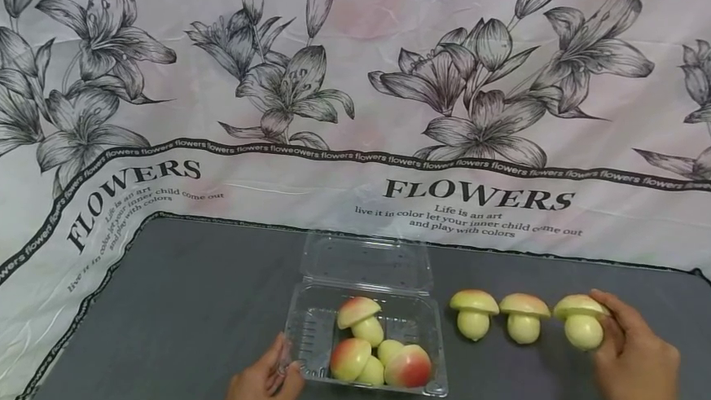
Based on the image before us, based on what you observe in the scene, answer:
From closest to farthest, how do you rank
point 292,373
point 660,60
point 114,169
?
1. point 292,373
2. point 660,60
3. point 114,169

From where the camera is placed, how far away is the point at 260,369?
460 millimetres

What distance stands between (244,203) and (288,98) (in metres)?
0.251

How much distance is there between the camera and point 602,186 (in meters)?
0.664

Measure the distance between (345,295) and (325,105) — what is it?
1.046 feet

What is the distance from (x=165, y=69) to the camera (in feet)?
1.661

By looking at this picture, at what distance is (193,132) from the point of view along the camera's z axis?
601mm

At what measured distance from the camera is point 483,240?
74.3cm

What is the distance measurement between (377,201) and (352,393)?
0.331 m

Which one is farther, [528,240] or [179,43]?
[528,240]

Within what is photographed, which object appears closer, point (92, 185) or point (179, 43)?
point (179, 43)

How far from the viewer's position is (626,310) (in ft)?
1.667

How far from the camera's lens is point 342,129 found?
23.64 inches

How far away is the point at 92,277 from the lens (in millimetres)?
566

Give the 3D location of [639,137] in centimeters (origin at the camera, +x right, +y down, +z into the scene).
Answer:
(39.0, -9.7, 59.8)

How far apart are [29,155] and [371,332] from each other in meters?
0.501

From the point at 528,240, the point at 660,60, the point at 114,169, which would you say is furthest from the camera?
the point at 528,240

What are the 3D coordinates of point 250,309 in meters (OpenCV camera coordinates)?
(-0.164, 0.189, 0.605)

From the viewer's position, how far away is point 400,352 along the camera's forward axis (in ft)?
1.753

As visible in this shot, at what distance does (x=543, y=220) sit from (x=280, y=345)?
19.17 inches

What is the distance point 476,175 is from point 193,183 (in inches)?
19.12

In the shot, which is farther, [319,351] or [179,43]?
[319,351]

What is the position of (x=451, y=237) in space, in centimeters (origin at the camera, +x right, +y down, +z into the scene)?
(17.0, 7.5, 74.1)
